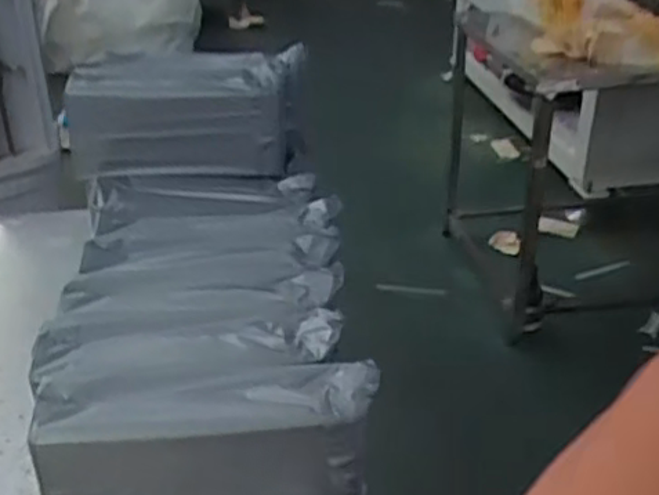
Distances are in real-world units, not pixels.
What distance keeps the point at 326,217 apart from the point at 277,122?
222 mm

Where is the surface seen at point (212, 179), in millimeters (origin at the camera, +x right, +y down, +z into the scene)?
(-176, -102, 1185)

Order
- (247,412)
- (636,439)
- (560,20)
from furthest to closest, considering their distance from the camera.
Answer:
(560,20) > (247,412) > (636,439)

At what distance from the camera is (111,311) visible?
2.831 feet

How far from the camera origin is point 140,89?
113.8 cm

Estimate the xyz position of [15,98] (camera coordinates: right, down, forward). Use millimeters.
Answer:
(-932, -442, 2323)

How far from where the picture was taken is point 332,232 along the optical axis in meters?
0.995

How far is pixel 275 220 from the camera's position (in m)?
1.059

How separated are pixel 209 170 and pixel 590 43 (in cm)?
157.7

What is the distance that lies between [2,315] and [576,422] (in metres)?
1.955

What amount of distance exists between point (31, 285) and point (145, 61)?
0.377 metres

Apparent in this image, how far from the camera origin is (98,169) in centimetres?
116.0

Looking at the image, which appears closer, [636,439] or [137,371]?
[636,439]

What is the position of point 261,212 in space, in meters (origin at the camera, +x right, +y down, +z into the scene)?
(-0.093, -0.048, 1.091)

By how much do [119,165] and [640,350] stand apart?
6.436 ft

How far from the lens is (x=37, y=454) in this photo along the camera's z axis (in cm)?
70.8

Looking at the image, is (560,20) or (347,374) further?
(560,20)

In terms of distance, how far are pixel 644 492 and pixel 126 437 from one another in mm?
439

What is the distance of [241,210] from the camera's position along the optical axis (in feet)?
3.609

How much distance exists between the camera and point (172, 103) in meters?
1.148

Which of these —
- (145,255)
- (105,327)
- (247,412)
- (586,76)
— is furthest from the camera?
(586,76)

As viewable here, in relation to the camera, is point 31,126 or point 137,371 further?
point 31,126

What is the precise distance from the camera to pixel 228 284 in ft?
3.004
